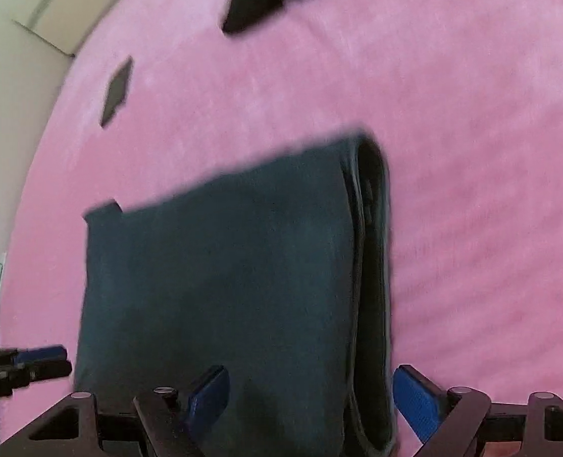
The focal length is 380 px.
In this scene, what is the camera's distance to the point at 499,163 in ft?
0.549

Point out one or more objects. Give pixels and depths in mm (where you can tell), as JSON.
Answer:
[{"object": "folded dark blue denim garment", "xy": [227, 296]}, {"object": "pink plush blanket", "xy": [535, 185], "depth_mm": 151}]

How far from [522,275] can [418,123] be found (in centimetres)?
10.7

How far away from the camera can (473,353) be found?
144mm

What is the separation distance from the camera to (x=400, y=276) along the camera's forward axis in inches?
7.14

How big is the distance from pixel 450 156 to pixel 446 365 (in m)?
0.109

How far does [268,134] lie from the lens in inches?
11.29

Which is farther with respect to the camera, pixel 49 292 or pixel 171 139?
pixel 49 292

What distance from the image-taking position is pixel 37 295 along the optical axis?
58.4 centimetres

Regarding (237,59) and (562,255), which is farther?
(237,59)

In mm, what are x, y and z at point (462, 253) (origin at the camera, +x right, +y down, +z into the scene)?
(86, 10, 165)

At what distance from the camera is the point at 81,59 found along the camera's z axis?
1.183 meters

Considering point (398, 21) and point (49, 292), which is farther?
point (49, 292)

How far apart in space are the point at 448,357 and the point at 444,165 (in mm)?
100

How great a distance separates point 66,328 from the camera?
0.439m

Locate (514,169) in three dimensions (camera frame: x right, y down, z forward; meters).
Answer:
(0.114, -0.033, 0.161)

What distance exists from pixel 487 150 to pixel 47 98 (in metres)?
1.746

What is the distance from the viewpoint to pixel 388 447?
0.136 metres
